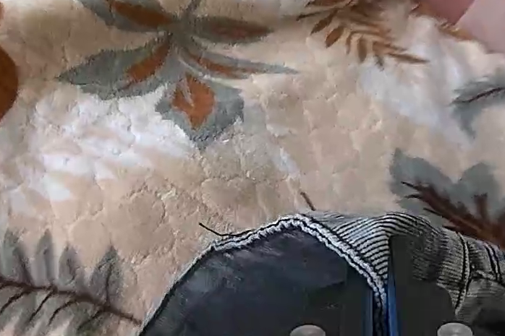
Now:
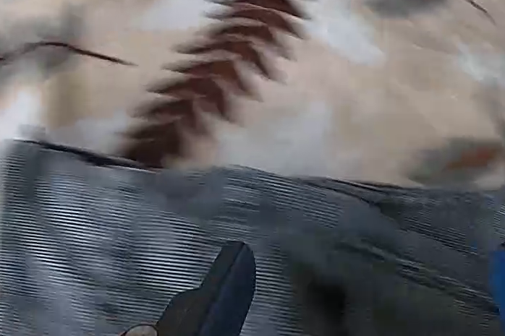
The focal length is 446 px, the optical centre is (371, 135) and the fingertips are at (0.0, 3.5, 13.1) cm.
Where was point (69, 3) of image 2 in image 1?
[104, 244]
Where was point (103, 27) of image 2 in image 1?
[143, 290]
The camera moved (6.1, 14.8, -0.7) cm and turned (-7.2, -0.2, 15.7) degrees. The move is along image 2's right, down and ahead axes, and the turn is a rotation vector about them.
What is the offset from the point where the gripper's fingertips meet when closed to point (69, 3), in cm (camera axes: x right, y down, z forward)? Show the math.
Match in image 1: (104, 244)
Lens distortion: too large to triangulate
Depth ≈ 21.7 cm
Right of the camera ≈ -18.4 cm
Down from the camera ≈ -8.0 cm
Offset = (right, down, depth) - fingertips = (-18.4, -8.0, 21.7) - (0.0, 3.5, 13.1) = (-18.4, -11.5, 8.6) cm
Between the fingers? no
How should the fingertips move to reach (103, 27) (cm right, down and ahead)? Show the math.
Match in image 1: (143, 290)
Lens distortion: too large to triangulate
Depth ≈ 22.1 cm
Right of the camera ≈ -15.7 cm
Down from the camera ≈ -6.3 cm
Offset = (right, down, depth) - fingertips = (-15.7, -6.3, 22.1) - (0.0, 3.5, 13.1) = (-15.7, -9.8, 9.0) cm
Between the fingers? no
